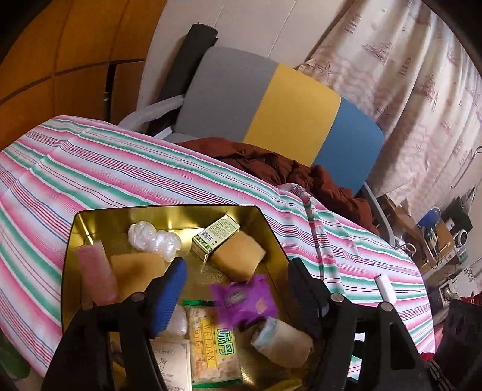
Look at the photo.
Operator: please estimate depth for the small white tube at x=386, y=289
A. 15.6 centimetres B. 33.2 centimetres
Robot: B
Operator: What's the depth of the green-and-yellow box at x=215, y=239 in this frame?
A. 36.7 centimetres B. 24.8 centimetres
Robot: B
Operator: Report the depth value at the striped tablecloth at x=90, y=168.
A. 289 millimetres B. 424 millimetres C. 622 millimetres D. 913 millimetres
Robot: A
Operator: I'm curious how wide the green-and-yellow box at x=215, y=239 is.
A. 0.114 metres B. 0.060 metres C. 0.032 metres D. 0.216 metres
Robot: C
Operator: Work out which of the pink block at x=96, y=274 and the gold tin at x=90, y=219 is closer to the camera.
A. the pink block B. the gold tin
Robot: A
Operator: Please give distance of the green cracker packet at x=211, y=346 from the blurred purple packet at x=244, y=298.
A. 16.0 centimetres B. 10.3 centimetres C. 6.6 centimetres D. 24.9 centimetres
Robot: C
